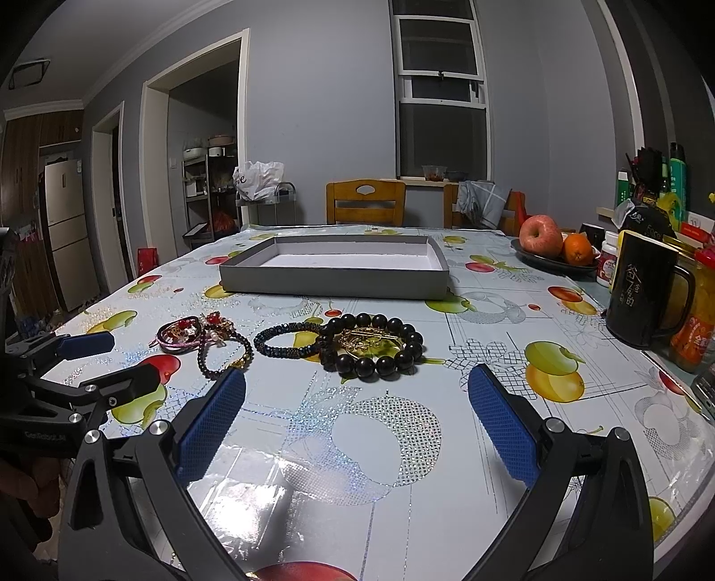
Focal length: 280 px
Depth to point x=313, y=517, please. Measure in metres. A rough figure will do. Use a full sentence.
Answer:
The estimated depth of point x=313, y=517 from the camera is 0.09 m.
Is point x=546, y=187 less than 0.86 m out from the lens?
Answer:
No.
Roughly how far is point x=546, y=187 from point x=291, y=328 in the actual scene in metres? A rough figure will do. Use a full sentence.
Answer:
The straight-line distance between point x=546, y=187 and point x=291, y=328 is 1.61 m.
